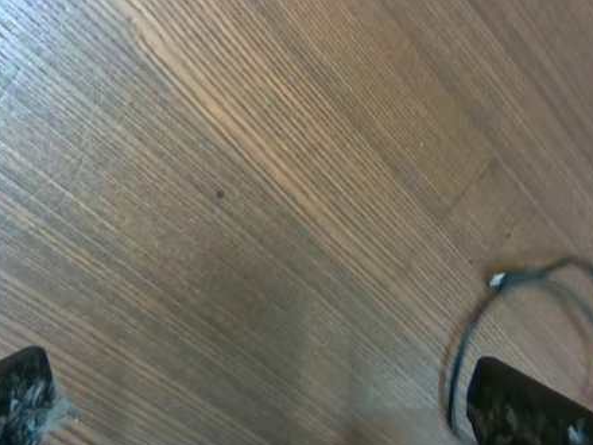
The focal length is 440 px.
Looking at this photo, what's the depth of pixel 101,204? Answer in millimeters.
161 millimetres.
Tell me: pixel 480,399 or pixel 306,390, which is nearer the camera?
Pixel 480,399.
Is pixel 16,0 further away from the camera than pixel 484,368? (yes/no)
Yes.
Find the distance between pixel 441,198 and the camera. Answer in millimeters.
227 millimetres.
What is the distance between the camera and pixel 450,437? Answer in millimeters.
241 millimetres.
how far away is pixel 16,0 from pixel 480,399
Answer in millimeters.
186 millimetres.
Measure pixel 484,368 to pixel 441,198, straight line. Answer in millimeters.
144 millimetres.
